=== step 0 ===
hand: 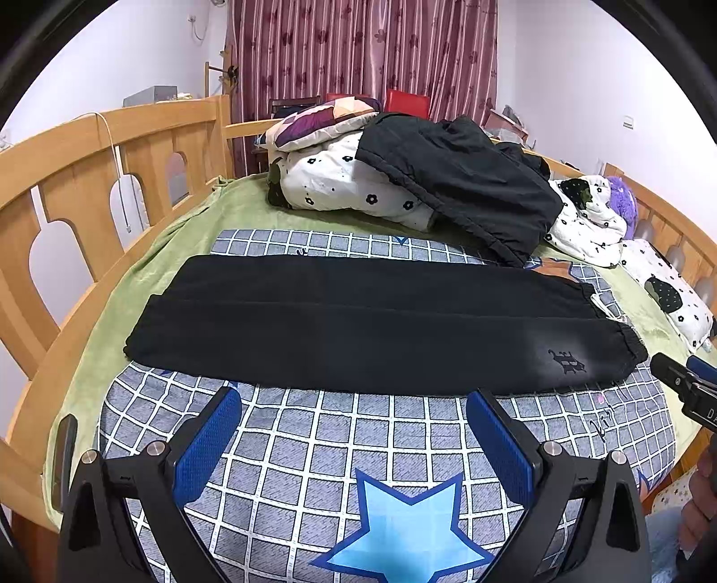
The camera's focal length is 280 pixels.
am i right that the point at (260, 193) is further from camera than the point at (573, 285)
yes

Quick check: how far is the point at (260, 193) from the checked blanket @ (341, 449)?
83.0 centimeters

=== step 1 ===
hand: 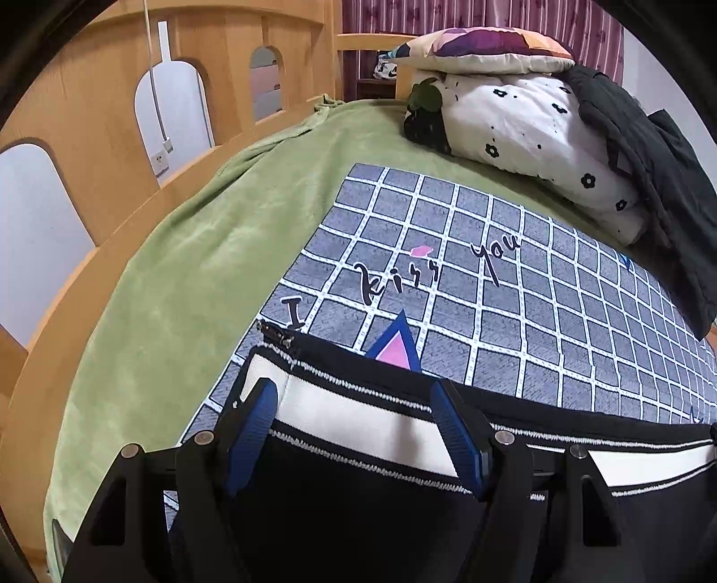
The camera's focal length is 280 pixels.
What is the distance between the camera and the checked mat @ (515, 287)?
22.7 centimeters

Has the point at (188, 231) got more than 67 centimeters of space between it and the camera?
no

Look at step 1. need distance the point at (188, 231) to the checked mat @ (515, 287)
35.5 centimeters

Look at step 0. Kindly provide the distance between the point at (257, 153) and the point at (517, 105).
219.0 centimeters

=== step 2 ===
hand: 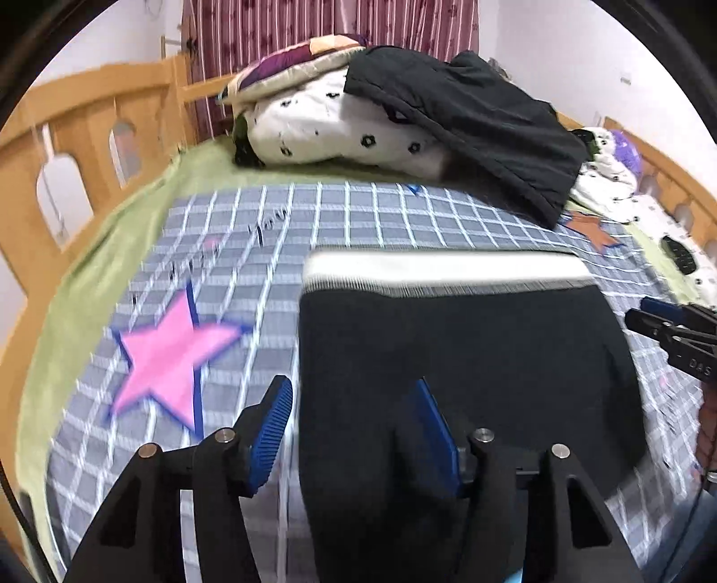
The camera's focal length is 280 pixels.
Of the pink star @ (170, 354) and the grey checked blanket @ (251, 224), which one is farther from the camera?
the grey checked blanket

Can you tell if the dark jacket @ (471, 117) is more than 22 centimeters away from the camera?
yes

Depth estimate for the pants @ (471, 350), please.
17.8 centimeters

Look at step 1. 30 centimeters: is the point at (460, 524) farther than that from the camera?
no

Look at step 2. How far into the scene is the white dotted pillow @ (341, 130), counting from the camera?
40.7 centimeters

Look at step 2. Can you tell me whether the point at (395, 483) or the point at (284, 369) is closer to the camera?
the point at (395, 483)

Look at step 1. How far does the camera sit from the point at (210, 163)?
31.9 centimeters

